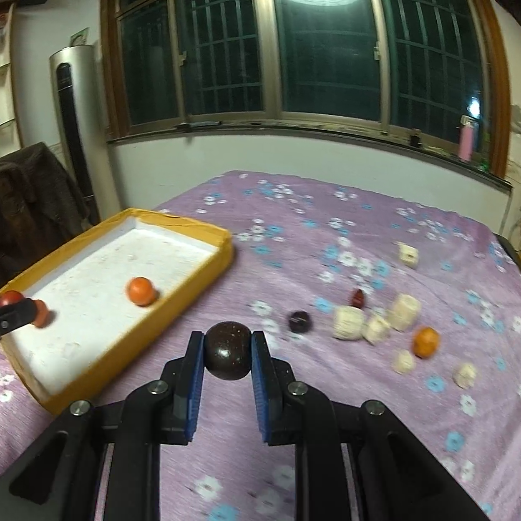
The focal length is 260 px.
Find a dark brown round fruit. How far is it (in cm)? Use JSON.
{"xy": [227, 349], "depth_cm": 10.4}
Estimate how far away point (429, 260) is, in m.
0.320
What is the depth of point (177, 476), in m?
0.143
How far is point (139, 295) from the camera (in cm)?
28.0
